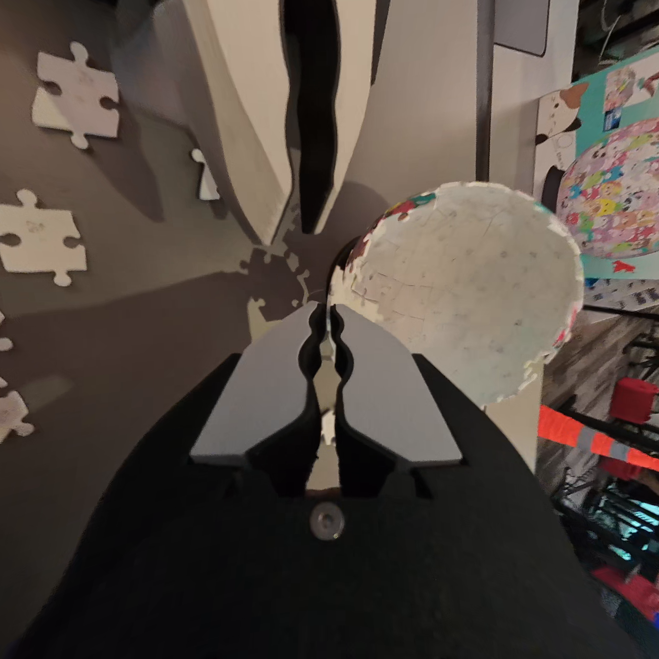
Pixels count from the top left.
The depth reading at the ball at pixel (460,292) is 195 mm.
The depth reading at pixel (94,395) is 146 mm.
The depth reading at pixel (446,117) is 236 mm.
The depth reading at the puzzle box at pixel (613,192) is 270 mm.
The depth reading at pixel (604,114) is 260 mm.
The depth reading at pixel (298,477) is 207 mm.
